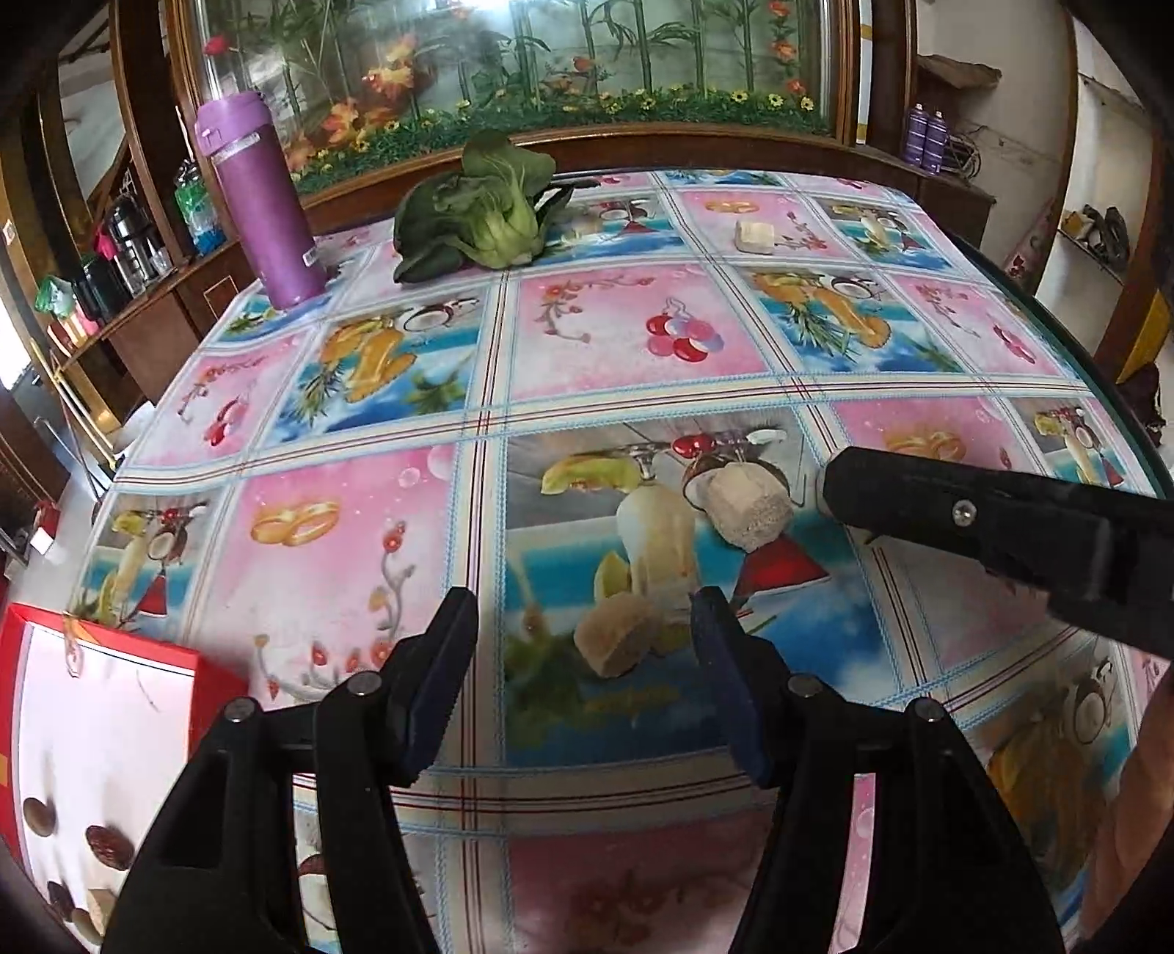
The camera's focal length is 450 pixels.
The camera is 133mm above the work surface.
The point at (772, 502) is 21mm above the work surface.
